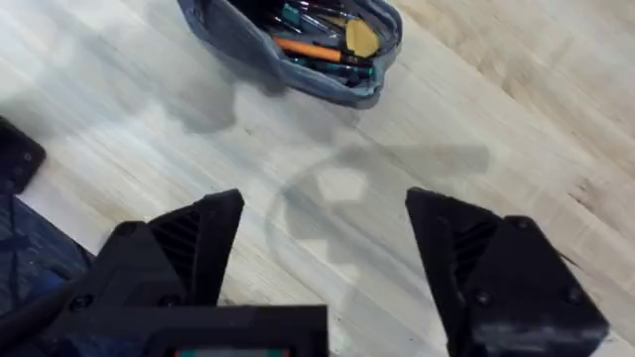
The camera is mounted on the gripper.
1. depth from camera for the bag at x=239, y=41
35 centimetres
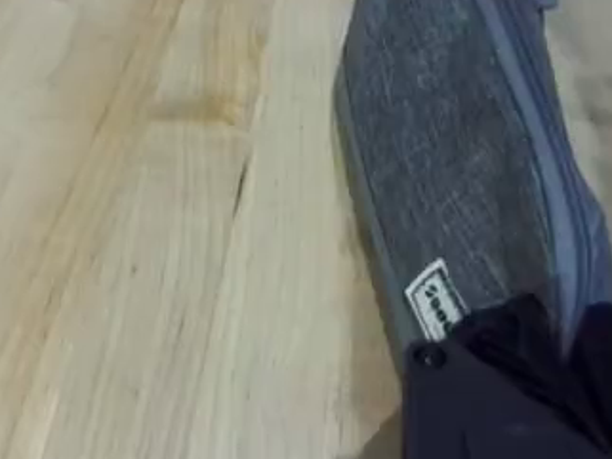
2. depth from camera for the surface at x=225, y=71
35 centimetres
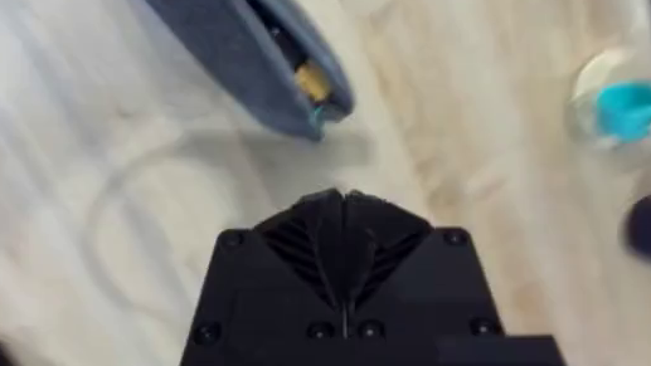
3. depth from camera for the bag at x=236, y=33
32 centimetres
